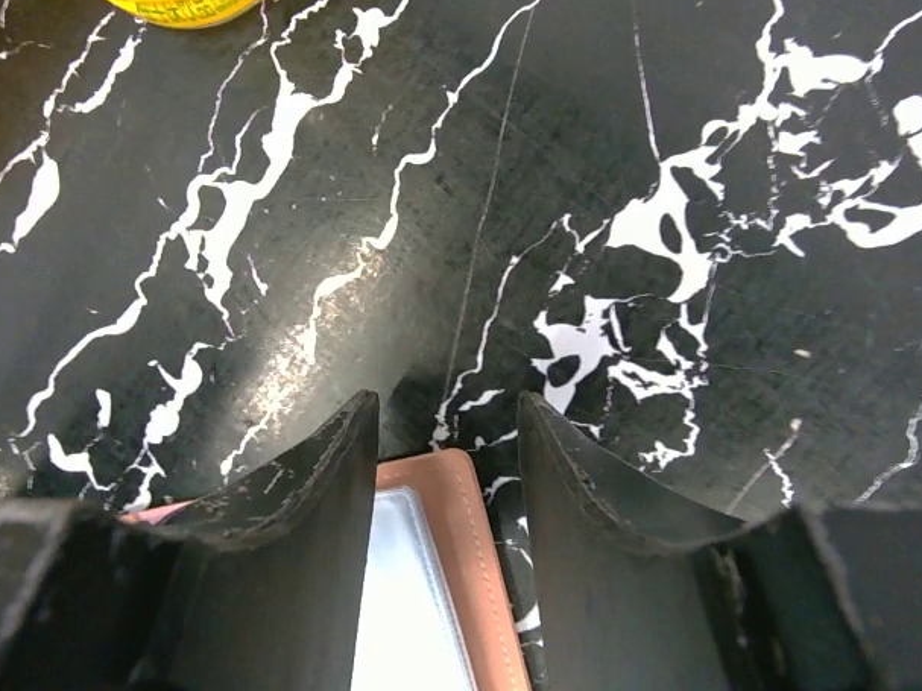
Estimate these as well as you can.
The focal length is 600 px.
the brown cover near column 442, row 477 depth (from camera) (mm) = 157
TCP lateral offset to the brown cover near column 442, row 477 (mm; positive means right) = -2
